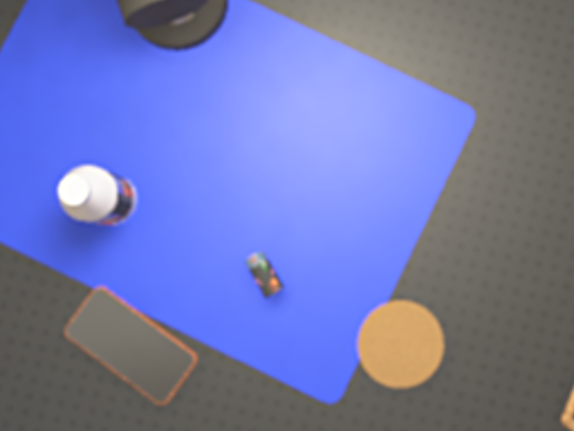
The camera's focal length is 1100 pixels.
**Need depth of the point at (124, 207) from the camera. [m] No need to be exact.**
1.3

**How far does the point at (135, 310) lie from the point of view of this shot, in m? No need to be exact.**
1.3

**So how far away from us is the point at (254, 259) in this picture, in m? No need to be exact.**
1.3

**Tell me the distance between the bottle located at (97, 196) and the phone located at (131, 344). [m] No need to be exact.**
0.2

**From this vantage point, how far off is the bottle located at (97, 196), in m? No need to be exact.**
1.2

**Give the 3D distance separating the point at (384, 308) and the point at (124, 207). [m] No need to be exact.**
0.3

